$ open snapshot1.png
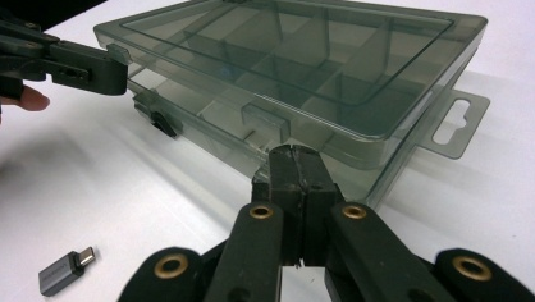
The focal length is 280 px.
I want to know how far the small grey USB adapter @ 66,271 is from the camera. about 5.6 inches
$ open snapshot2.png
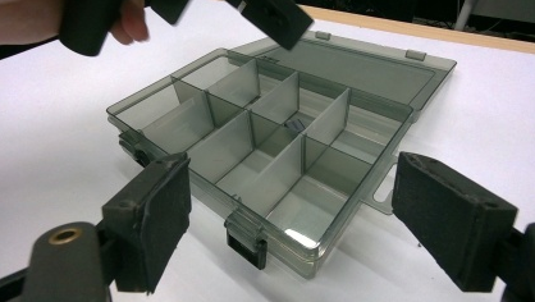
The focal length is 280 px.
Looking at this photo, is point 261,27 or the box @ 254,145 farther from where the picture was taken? the box @ 254,145
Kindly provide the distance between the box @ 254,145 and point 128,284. about 6.6 inches
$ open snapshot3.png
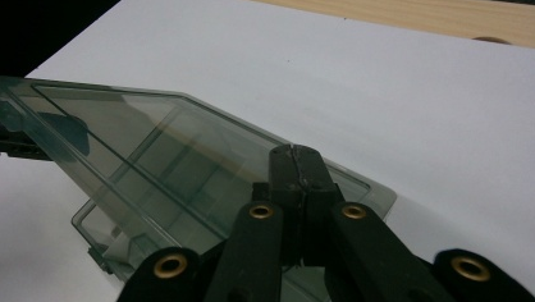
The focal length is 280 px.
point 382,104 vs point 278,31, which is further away point 278,31
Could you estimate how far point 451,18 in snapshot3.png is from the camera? about 12.3 inches
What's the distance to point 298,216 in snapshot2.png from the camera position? about 7.3 inches
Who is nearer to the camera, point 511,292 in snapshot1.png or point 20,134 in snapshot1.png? point 511,292 in snapshot1.png
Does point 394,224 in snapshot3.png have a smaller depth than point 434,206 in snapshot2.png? no
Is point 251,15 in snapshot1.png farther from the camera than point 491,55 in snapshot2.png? no
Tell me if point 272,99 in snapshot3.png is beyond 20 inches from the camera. no
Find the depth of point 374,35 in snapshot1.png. about 6.7 inches
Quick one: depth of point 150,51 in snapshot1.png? about 5.7 inches
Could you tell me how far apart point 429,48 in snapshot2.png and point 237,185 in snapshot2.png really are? about 11.2 inches
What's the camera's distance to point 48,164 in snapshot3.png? about 12.6 inches
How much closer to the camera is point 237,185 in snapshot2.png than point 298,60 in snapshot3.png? 3.9 inches
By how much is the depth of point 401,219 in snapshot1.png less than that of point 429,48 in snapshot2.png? 7.6 inches
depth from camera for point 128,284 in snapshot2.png about 2.5 inches
